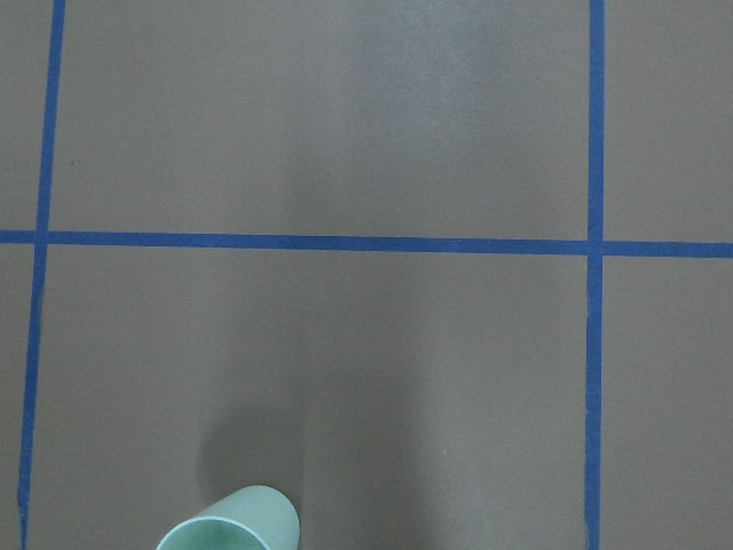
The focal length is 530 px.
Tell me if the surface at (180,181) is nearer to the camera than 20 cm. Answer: No.
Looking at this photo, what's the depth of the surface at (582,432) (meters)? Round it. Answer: 0.35
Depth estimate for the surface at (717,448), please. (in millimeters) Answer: 343
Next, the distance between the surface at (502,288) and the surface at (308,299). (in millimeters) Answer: 135
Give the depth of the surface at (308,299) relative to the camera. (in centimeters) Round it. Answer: 38
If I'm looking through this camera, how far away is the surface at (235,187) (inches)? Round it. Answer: 15
